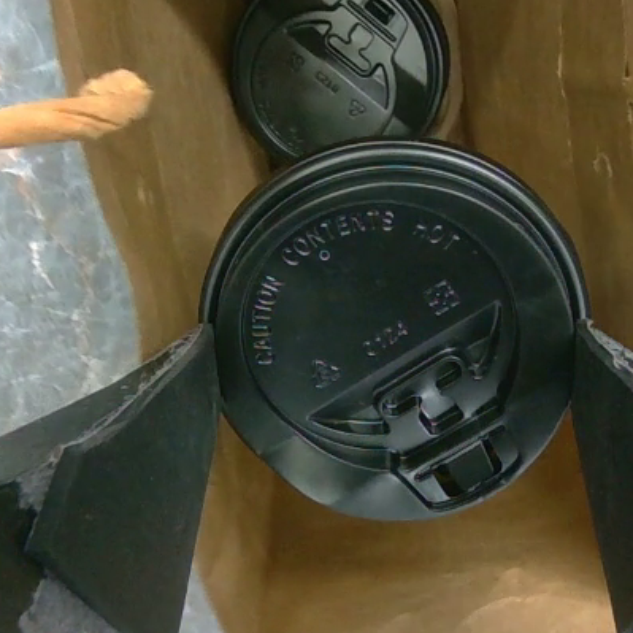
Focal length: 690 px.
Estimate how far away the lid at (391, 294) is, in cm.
15.1
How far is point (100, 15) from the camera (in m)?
0.163
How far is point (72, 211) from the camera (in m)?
0.337
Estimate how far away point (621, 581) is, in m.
0.113
